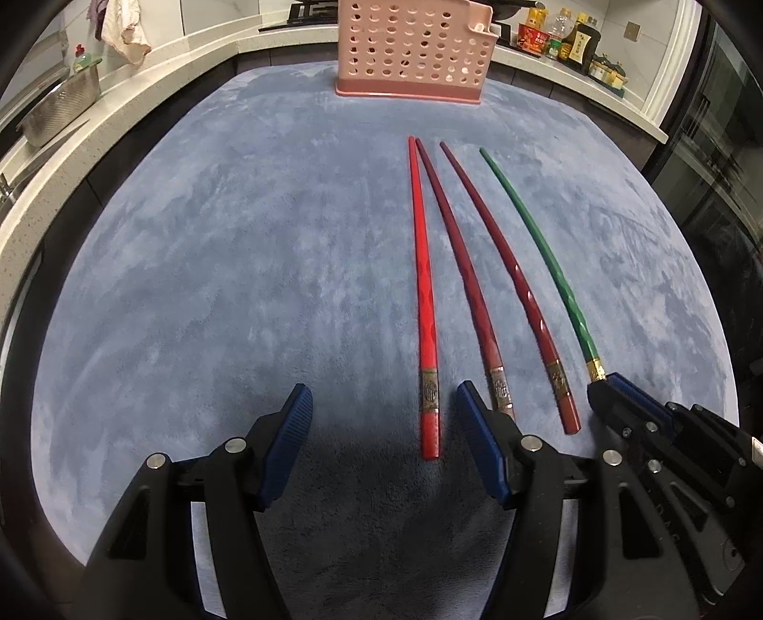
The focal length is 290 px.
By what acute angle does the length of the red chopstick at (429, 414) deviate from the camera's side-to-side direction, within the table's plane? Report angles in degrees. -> 90°
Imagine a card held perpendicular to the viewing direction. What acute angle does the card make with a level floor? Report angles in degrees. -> 28°
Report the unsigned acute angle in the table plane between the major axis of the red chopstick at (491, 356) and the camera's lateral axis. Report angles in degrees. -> 78°
